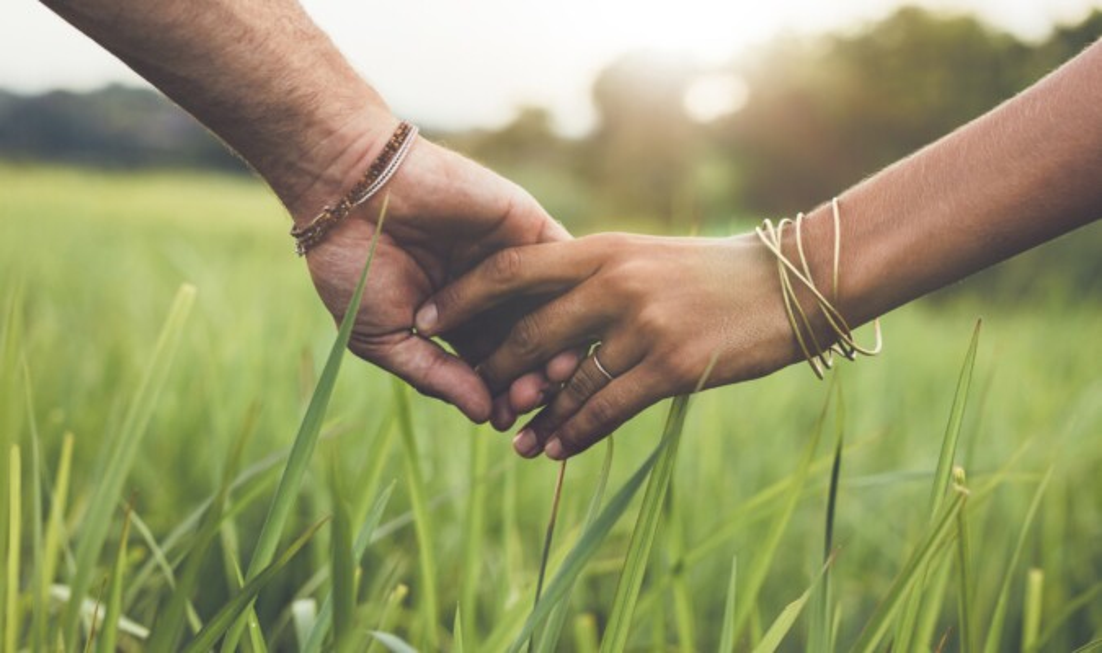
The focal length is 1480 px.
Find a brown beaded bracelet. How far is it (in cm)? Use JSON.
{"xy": [359, 190], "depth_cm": 60.2}
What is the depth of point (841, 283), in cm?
56.3
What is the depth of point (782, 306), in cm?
56.9
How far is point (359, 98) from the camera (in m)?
0.602
